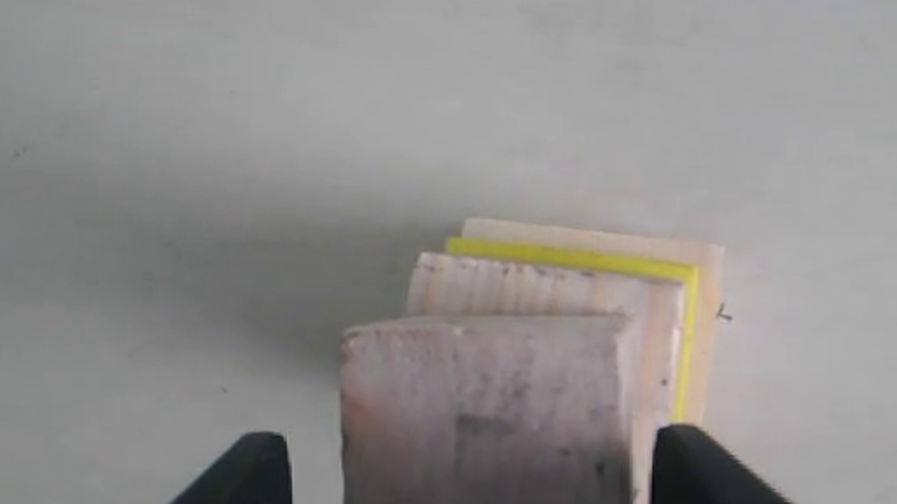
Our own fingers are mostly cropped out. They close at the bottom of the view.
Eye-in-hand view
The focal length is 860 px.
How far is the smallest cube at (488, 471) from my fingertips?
approximately 0.4 cm

